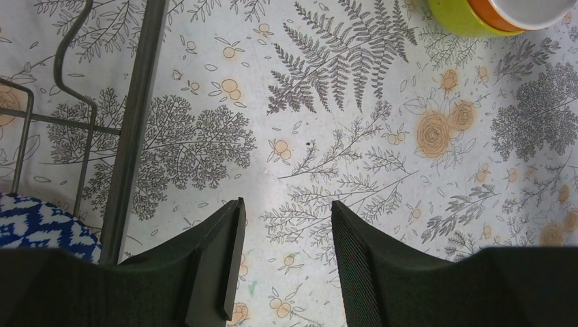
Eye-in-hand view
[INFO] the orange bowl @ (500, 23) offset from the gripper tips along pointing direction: 14.0 cm
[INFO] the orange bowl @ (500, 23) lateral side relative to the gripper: right
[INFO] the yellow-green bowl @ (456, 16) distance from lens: 23.9 cm
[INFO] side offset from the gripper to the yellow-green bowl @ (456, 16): right 13.9 cm
